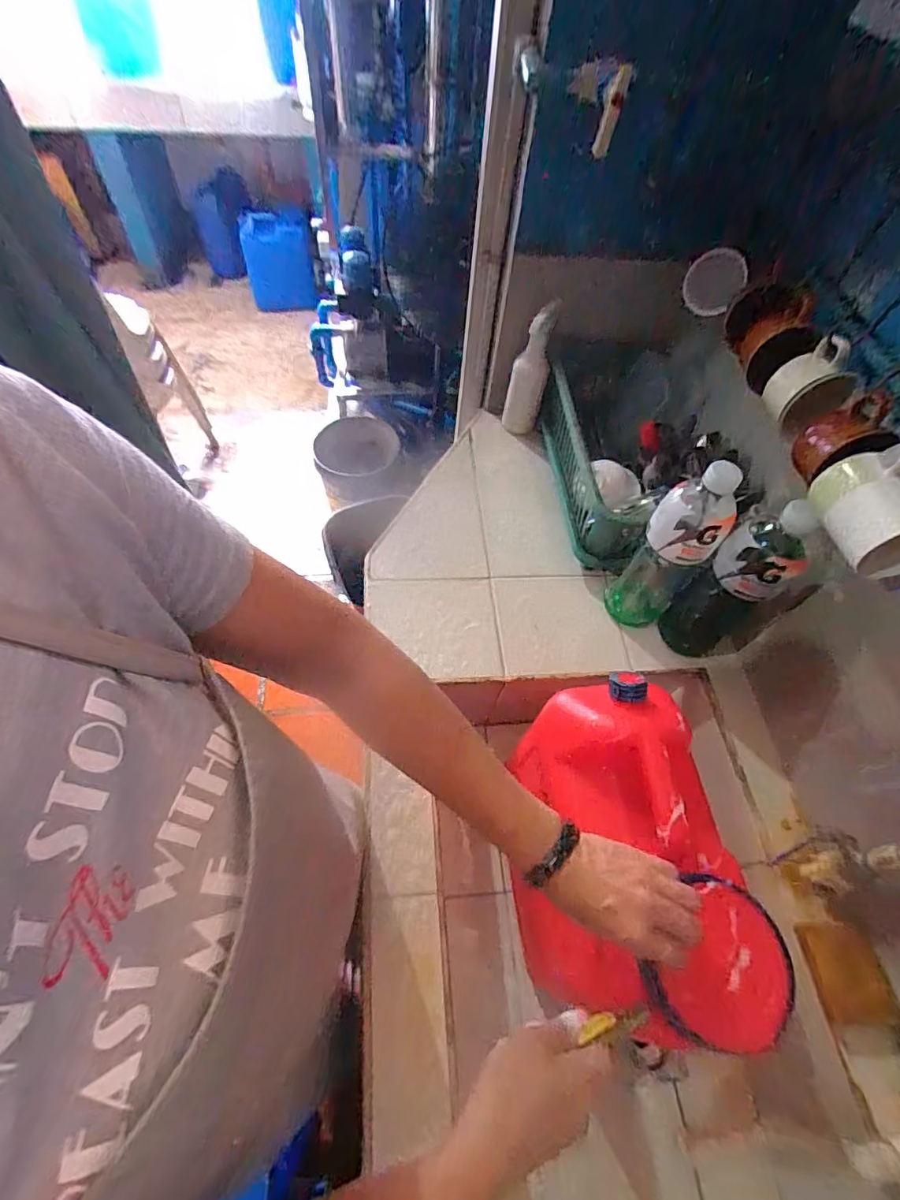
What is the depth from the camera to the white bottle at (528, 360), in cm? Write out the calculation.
Edge pixels: (549, 302), (519, 436)
Real span parallel to the image plane ≈ 26.6 cm
Span in pixels = sqrt((549 - 519)^2 + (436 - 302)^2) = 137 px
Focal length ≈ 510 px
Distance from the camera = focal length * real span / span in pixels = 510 * 26.6 / 137 = 99.0 cm
